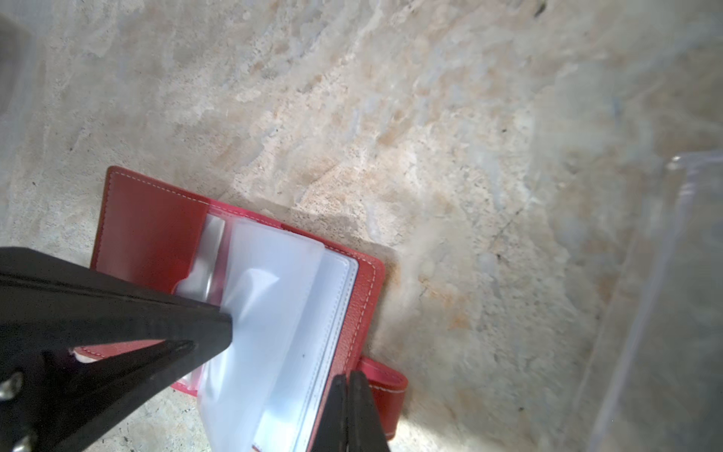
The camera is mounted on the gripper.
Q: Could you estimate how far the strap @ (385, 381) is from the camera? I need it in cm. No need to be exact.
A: Roughly 11 cm.
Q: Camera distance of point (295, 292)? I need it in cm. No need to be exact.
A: Roughly 11 cm.
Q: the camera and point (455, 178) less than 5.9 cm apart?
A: No.
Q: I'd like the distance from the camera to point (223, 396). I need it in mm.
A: Roughly 121 mm.
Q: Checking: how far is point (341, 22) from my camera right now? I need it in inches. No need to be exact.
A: Roughly 5 in.
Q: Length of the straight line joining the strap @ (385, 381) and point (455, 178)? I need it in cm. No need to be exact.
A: Roughly 9 cm.
